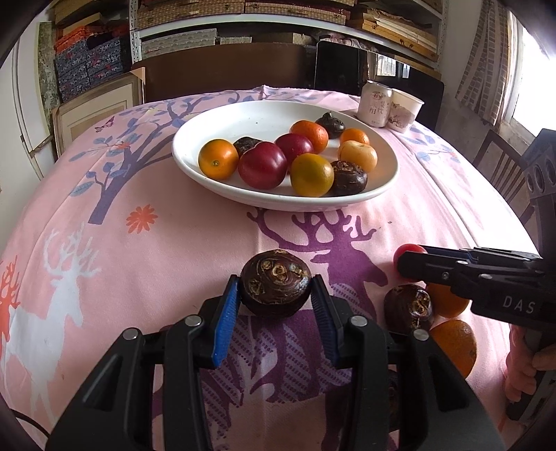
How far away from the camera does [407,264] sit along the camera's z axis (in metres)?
0.13

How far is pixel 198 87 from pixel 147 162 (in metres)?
0.90

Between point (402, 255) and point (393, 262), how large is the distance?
0.050 ft

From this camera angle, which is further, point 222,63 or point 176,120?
point 222,63

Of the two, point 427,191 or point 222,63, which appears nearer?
point 427,191

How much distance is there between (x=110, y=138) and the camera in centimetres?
28.9

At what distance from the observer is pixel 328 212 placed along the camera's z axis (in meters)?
0.18

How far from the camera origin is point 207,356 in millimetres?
63

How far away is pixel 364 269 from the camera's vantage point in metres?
0.15

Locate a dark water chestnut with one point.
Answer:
(276, 281)

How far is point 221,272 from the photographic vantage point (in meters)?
0.14

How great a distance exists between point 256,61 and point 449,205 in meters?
1.05

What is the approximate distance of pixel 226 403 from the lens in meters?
0.09

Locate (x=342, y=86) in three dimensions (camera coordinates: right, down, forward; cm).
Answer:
(35.1, -74.3, 89.6)

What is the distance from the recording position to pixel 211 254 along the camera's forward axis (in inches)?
5.91

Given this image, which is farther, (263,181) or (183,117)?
(183,117)

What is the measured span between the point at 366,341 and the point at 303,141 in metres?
0.18

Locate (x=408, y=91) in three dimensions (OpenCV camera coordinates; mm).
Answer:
(915, -936, 1024)
